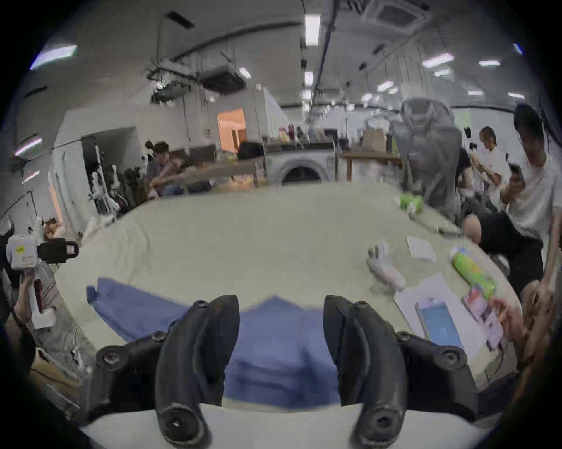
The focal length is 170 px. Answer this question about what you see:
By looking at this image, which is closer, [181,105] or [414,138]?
[414,138]

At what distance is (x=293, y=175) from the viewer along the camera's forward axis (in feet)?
4.58

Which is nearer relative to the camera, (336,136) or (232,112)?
(232,112)

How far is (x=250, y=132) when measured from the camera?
18.132ft

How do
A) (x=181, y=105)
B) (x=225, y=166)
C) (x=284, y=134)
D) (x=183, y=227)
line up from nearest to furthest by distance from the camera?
(x=183, y=227) → (x=225, y=166) → (x=284, y=134) → (x=181, y=105)

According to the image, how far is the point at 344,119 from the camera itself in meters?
6.49

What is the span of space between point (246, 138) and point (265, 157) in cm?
522.0

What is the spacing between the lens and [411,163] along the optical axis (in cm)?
80.0

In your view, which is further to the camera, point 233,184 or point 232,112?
point 232,112

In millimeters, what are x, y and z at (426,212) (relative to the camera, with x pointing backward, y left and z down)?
(-545, -637, -52)

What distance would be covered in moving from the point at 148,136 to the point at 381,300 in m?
6.01

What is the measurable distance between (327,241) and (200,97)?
7.05m

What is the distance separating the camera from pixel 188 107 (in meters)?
4.48

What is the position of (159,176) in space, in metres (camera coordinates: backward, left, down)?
(-1.758, 1.603, -0.644)

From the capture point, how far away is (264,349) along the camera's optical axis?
20.7 centimetres

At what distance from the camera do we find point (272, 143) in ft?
4.22

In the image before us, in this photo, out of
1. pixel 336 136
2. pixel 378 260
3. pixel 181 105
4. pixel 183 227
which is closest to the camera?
pixel 378 260

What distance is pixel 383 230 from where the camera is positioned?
47.6 cm

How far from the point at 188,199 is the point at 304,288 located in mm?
1083

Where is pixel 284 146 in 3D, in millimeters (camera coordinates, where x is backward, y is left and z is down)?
(-1274, -31, -642)

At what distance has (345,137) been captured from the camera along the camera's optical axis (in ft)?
22.77

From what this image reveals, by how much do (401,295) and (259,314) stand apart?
280 millimetres

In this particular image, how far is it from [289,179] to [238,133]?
5466mm
